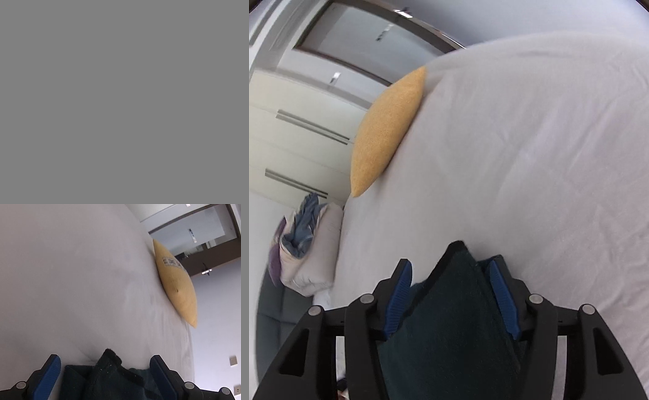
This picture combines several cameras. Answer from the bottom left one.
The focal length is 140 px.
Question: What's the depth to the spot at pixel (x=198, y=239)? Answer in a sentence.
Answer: The depth of the spot at pixel (x=198, y=239) is 3.49 metres.

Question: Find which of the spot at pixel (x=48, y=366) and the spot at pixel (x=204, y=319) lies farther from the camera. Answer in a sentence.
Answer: Checking the spot at pixel (x=48, y=366) against the spot at pixel (x=204, y=319), the farther from the camera turns out to be the spot at pixel (x=204, y=319).

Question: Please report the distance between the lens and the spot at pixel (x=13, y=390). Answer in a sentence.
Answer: From the lens, the spot at pixel (x=13, y=390) is about 0.05 metres away.

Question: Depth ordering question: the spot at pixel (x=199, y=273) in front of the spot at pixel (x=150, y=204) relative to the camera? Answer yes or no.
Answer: No.

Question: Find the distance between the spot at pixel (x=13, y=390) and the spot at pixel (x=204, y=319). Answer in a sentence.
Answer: The distance from the spot at pixel (x=13, y=390) to the spot at pixel (x=204, y=319) is 2.24 metres.

